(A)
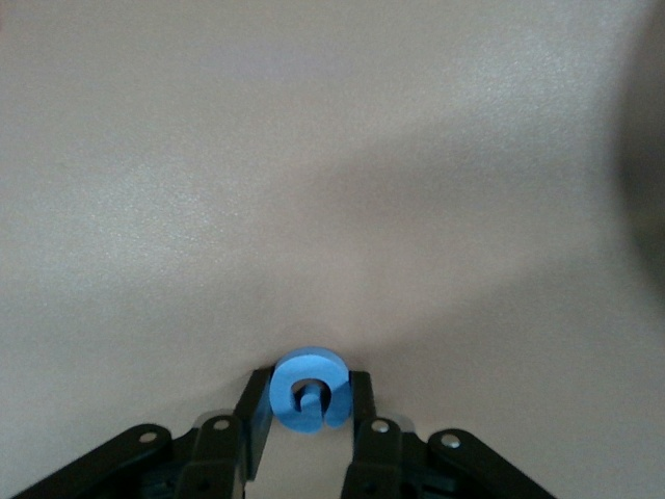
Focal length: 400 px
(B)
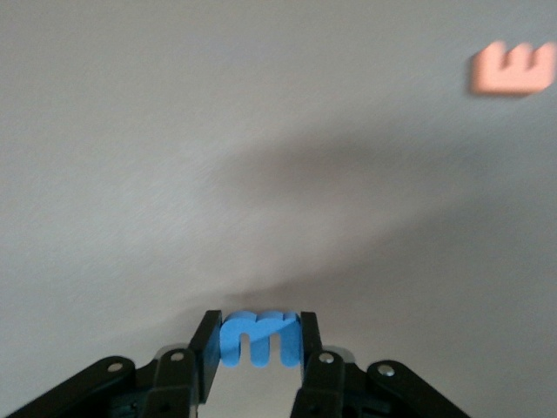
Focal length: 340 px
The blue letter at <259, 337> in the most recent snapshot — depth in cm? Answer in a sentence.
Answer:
From where the picture was taken, the blue letter at <259, 337> in the most recent snapshot is about 16 cm away.
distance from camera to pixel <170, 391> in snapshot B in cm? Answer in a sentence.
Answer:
Pixel <170, 391> in snapshot B has a depth from the camera of 9 cm.
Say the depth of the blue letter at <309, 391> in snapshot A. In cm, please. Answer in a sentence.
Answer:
Looking through the camera, the blue letter at <309, 391> in snapshot A is about 15 cm away.
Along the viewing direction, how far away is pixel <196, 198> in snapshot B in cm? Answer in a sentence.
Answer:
The depth at pixel <196, 198> in snapshot B is 17 cm.
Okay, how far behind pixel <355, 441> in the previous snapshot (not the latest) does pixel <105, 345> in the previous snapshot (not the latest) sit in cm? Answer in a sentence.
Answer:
Measured from the camera, pixel <105, 345> in the previous snapshot (not the latest) sits behind pixel <355, 441> in the previous snapshot (not the latest) by 4 cm.
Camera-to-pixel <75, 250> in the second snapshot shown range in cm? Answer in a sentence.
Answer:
The estimated depth of pixel <75, 250> in the second snapshot shown from the camera is 18 cm.
